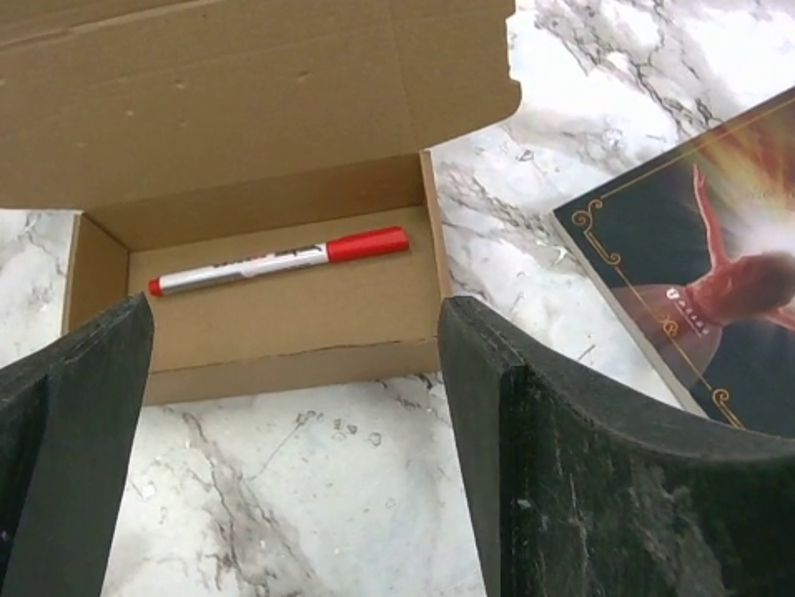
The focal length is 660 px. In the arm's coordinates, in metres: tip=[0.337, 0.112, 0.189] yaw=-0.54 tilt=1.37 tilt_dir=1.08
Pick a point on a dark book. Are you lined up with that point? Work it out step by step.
Dark book: pixel (717, 248)
Spot straight below the gripper: (386, 440)
Gap right in the picture ≈ 0.158 m
Gap up in the picture ≈ 0.074 m
Picture right, in the arm's axes = (cos(yaw), sin(yaw)) = (cos(-0.54), sin(-0.54)) = (0.858, -0.514)
Picture up, in the arm's axes = (-sin(yaw), cos(yaw)) = (0.514, 0.858)
Move = gap right × picture right + gap up × picture up = 0.158 × (0.858, -0.514) + 0.074 × (0.514, 0.858) = (0.174, -0.018) m
Goal = tip + move = (0.337, 0.112) + (0.174, -0.018) = (0.511, 0.094) m
Distance to move = √(0.174² + (-0.018)²) = 0.175 m
Lined up (within 0.02 m)? 0.175 ≥ 0.02, so no
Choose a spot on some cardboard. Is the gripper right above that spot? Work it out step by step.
Cardboard: pixel (215, 75)
Spot straight below the gripper: (386, 440)
Gap right in the picture ≈ -0.053 m
Gap up in the picture ≈ 0.137 m
Picture right, in the arm's axes = (cos(yaw), sin(yaw)) = (cos(-0.54), sin(-0.54)) = (0.858, -0.514)
Picture up, in the arm's axes = (-sin(yaw), cos(yaw)) = (0.514, 0.858)
Move = gap right × picture right + gap up × picture up = -0.053 × (0.858, -0.514) + 0.137 × (0.514, 0.858) = (0.025, 0.145) m
Goal = tip + move = (0.337, 0.112) + (0.025, 0.145) = (0.362, 0.257) m
Distance to move = √(0.025² + 0.145²) = 0.147 m
Lined up (within 0.02 m)? 0.147 ≥ 0.02, so no
